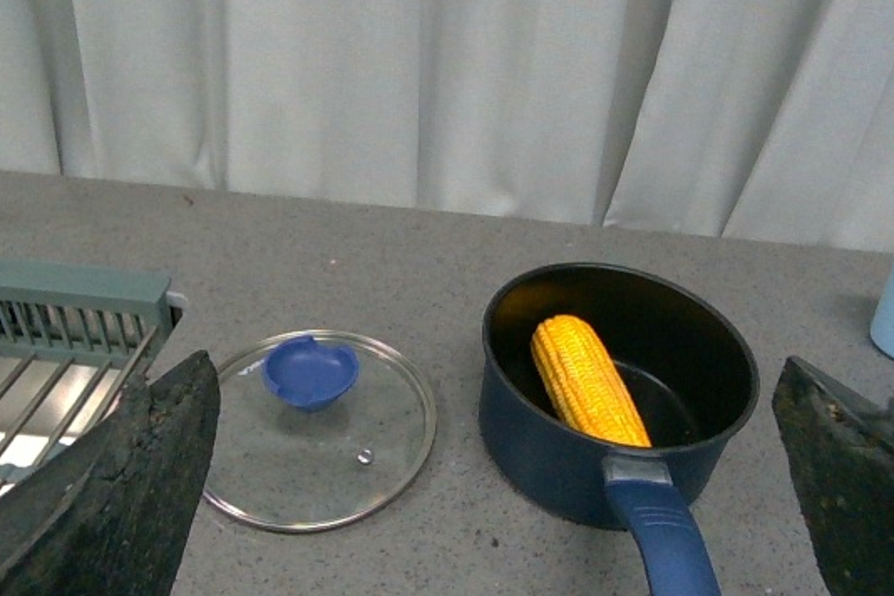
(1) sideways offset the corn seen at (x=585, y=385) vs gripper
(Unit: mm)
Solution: 88 millimetres right
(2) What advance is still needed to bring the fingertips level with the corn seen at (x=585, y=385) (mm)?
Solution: ~245 millimetres
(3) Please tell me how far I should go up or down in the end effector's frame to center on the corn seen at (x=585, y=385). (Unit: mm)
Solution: 216 millimetres down
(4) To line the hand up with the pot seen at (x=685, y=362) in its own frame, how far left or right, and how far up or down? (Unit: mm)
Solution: 174 millimetres right, then 240 millimetres down
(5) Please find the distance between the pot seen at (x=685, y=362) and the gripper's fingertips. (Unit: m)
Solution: ~0.420 metres
